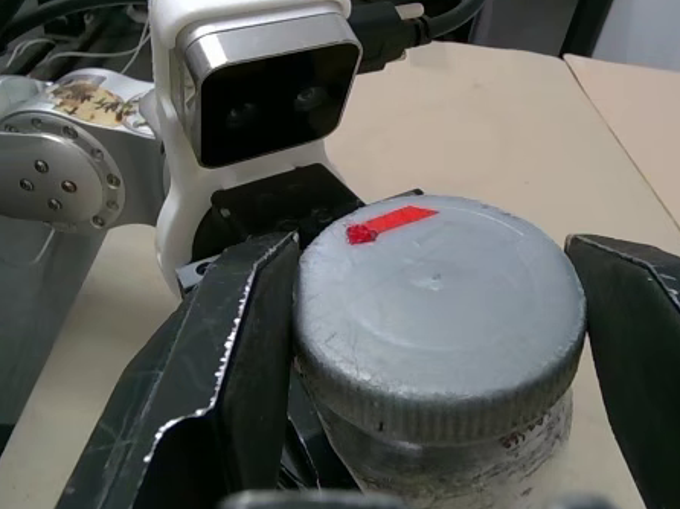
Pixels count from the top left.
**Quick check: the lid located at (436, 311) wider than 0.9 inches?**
yes

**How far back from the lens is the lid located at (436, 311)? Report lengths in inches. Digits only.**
3.6

